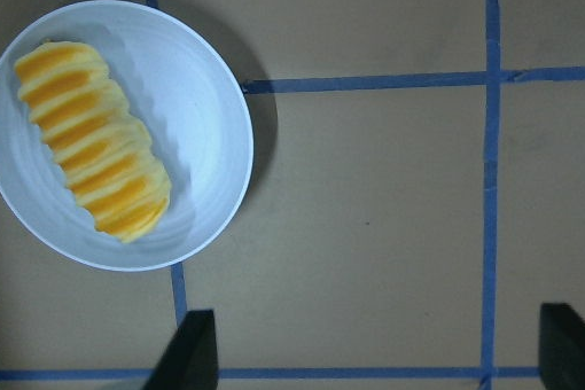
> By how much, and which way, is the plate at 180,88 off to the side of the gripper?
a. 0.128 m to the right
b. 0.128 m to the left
b
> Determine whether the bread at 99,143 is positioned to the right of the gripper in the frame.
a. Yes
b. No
b
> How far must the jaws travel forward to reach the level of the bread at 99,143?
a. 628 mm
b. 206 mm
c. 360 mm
b
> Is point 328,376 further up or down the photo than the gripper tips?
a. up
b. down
b
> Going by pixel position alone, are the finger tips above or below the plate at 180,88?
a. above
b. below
b
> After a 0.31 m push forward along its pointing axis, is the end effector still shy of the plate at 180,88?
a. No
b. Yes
a
